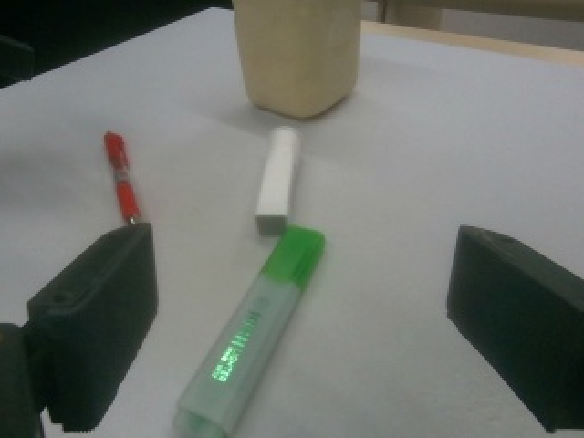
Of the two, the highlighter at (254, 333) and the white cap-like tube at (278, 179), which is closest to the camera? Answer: the highlighter
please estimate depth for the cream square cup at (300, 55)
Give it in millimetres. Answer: 303 millimetres
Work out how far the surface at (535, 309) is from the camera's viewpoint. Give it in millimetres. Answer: 72 millimetres
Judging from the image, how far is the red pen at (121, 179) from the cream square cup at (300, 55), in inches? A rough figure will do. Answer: 6 inches
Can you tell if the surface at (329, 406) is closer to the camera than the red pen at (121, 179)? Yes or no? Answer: yes
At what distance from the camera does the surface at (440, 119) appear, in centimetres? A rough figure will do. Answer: 33 centimetres
